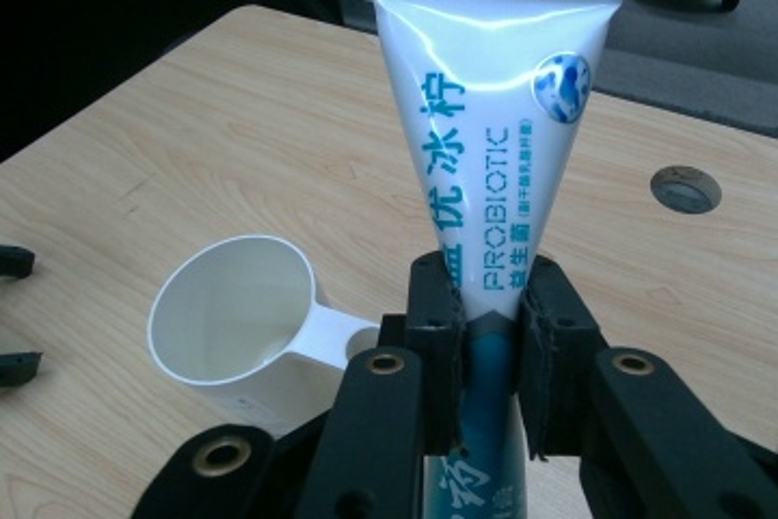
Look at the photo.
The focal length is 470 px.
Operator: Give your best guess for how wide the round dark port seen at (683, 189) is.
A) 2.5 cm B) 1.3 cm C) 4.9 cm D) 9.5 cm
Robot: C
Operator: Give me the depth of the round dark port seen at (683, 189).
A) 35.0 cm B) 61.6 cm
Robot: A
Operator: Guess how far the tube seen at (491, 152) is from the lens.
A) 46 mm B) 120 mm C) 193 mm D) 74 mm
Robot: D
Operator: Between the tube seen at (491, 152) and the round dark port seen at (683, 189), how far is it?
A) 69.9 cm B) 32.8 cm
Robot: B
